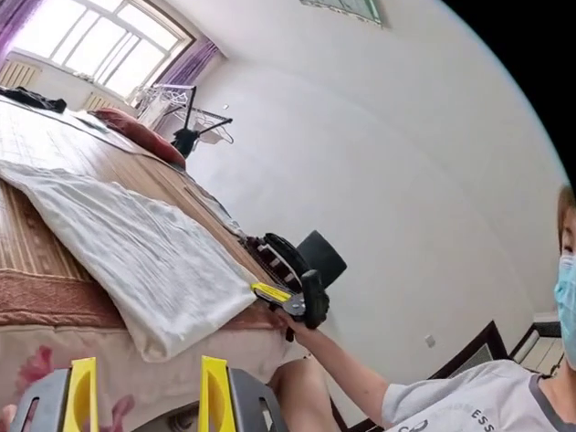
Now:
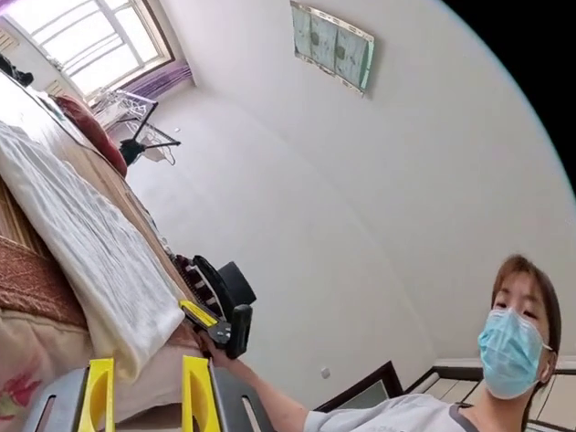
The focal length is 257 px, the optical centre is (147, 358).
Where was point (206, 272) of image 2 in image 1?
[280, 249]
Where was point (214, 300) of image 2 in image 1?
[293, 275]
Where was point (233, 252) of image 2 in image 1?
[316, 221]
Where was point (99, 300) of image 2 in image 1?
[131, 304]
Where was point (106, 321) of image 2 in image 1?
[138, 321]
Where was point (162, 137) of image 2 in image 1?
[212, 118]
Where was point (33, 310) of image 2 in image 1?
[77, 323]
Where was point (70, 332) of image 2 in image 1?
[113, 334]
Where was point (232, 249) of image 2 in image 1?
[315, 218]
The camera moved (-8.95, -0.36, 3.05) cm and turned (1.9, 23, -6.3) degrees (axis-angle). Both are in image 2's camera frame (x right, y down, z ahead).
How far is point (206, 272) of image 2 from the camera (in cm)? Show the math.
Match in image 1: (280, 249)
Lens distortion: too large to triangulate
Depth by eye ≈ 164.3 cm
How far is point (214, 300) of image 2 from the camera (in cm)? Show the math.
Match in image 1: (293, 275)
Lens distortion: too large to triangulate
Depth by eye ≈ 166.5 cm
